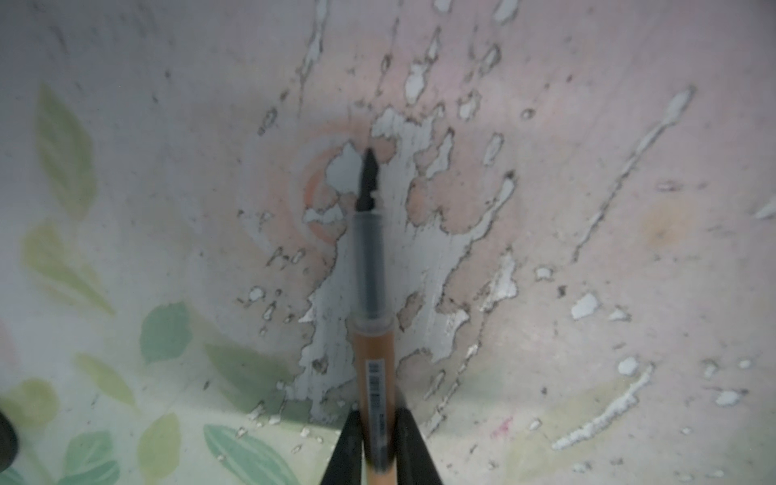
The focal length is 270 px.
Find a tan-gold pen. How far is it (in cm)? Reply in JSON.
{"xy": [373, 327], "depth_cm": 8.0}
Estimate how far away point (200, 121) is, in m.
0.069
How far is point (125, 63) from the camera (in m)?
0.066
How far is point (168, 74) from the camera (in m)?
0.066
